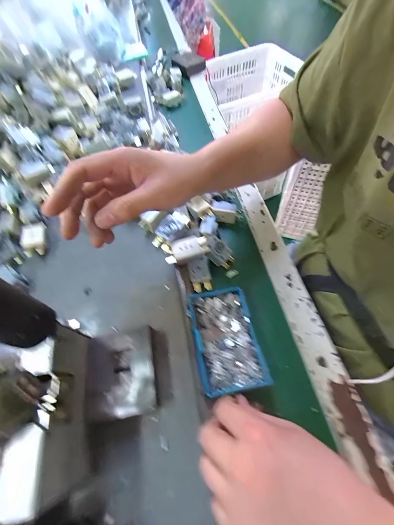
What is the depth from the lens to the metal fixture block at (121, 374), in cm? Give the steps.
Opposite edges: (121, 331), (121, 419)
Real size parallel to the image plane ~ 9.2 cm
Size in the image = 419 - 331 = 88 px
Focal length ~ 230 px
Distance = focal length * real size / size in the image = 230 * 9.2 / 88 = 24.0 cm
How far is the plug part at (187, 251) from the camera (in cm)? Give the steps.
Opposite edges: (165, 258), (207, 241)
Real size parallel to the image plane ~ 6.4 cm
Size in the image = sqrt((207 - 165)**2 + (258 - 241)**2) = 45 px
Distance = focal length * real size / size in the image = 230 * 6.4 / 45 = 32.7 cm
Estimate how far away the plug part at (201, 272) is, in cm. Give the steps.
Opposite edges: (199, 256), (207, 290)
Real size parallel to the image plane ~ 5.0 cm
Size in the image = sqrt((207 - 199)**2 + (290 - 256)**2) = 35 px
Distance = focal length * real size / size in the image = 230 * 5.0 / 35 = 32.9 cm
